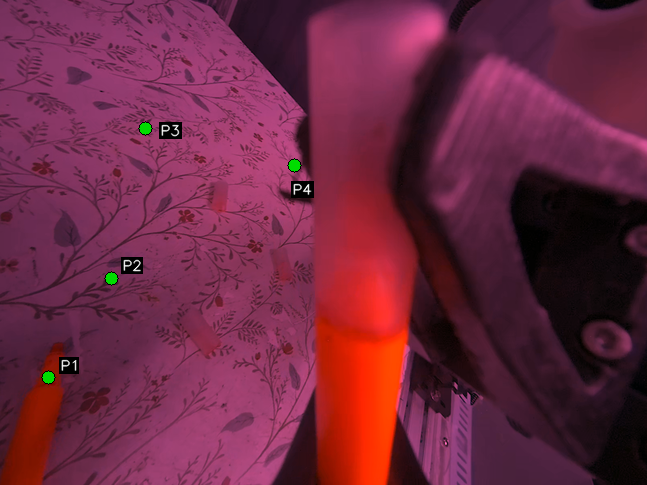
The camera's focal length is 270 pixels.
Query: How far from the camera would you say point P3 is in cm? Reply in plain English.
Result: Point P3 sits 32.9 cm from the camera.
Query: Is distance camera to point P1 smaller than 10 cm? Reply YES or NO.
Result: NO
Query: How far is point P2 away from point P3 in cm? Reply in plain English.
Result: Measured point to point, point P2 and point P3 are 18.1 cm apart.
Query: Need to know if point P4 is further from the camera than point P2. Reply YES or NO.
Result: YES
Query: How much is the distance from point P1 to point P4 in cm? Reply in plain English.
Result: The vector from point P1 to point P4 has a length of 37.5 cm.
